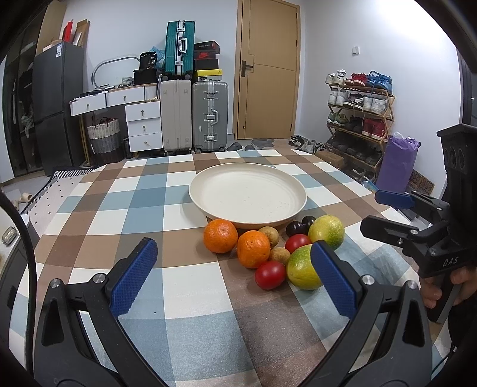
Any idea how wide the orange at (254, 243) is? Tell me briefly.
I'd estimate 3.4 cm.

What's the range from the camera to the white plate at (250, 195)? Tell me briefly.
I'd say 32.3 cm.

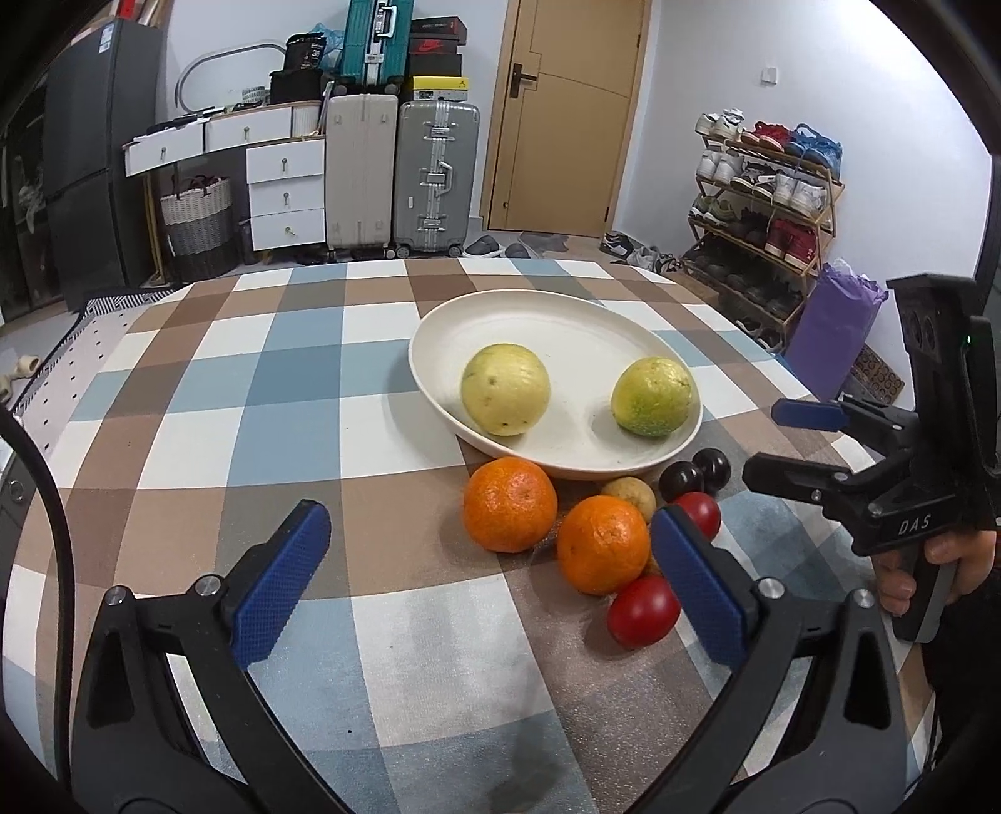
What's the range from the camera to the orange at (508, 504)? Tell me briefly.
I'd say 14.5 cm.

